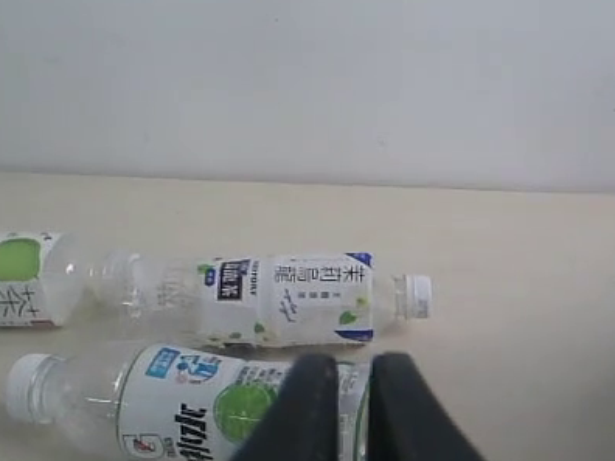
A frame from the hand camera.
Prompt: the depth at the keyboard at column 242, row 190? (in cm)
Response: no keyboard in view

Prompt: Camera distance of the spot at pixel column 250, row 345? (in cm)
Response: ~54.1 cm

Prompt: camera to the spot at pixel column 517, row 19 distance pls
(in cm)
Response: ~64.7 cm

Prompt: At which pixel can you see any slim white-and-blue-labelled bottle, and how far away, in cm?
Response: column 283, row 295, 52.1 cm

